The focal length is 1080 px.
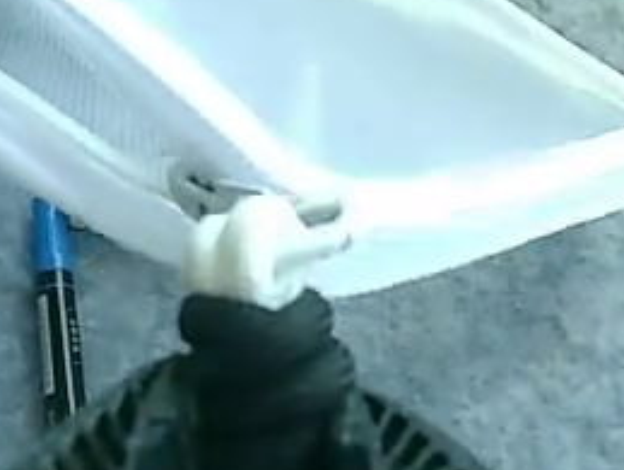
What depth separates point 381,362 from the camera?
30.7 centimetres

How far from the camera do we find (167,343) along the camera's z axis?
0.980 feet

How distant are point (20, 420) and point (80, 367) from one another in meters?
0.020

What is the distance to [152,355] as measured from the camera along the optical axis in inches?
11.65

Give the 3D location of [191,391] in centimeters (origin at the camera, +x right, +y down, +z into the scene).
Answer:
(-1.3, 1.8, 12.2)

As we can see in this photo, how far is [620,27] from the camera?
386 millimetres

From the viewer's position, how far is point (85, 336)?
0.294 metres

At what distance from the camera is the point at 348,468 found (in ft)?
0.388

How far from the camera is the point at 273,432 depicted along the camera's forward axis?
0.395 feet

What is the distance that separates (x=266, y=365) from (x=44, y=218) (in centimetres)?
19.4

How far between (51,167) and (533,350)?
182 millimetres

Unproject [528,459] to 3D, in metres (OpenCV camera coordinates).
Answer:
(0.060, 0.062, 0.303)

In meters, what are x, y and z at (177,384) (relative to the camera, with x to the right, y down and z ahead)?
(-0.015, 0.017, 0.123)

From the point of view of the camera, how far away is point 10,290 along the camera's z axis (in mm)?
296

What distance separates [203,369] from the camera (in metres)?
0.122
